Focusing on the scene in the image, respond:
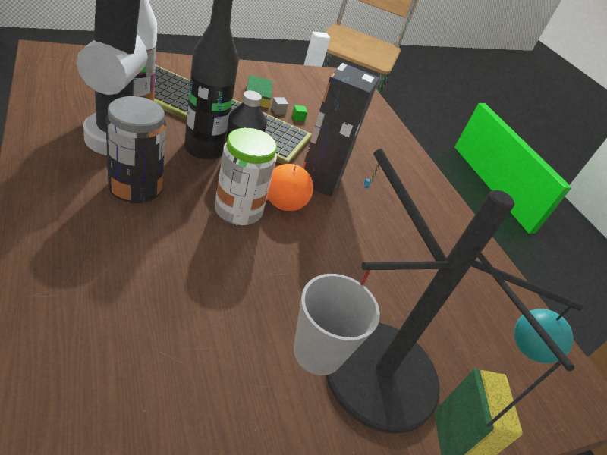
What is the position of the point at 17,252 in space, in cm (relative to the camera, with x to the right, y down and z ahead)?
(-38.6, 3.4, 64.6)

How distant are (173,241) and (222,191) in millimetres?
108

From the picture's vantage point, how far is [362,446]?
22.41 inches

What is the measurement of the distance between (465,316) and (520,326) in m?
0.261

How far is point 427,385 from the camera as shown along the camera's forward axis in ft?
2.088

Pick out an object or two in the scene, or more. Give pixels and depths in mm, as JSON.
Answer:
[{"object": "box", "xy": [338, 126], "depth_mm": 811}, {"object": "ball", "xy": [536, 343], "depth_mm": 491}, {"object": "block", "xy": [279, 105], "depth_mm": 1062}, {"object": "jar", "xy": [135, 149], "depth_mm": 689}]

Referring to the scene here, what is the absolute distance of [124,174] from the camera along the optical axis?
0.719 metres

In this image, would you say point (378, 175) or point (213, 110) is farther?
point (378, 175)

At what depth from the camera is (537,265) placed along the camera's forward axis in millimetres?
2416

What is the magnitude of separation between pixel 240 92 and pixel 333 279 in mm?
748

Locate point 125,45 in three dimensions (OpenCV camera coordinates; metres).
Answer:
(-0.270, -0.277, 0.726)

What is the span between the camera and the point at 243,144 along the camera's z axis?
707 millimetres

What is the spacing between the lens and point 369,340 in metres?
0.667

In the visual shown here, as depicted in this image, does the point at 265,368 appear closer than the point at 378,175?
Yes

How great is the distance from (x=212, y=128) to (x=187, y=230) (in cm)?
20.5

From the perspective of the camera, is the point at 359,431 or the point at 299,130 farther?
the point at 299,130

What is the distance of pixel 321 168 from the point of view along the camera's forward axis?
87.3 cm

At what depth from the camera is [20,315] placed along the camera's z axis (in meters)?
0.582
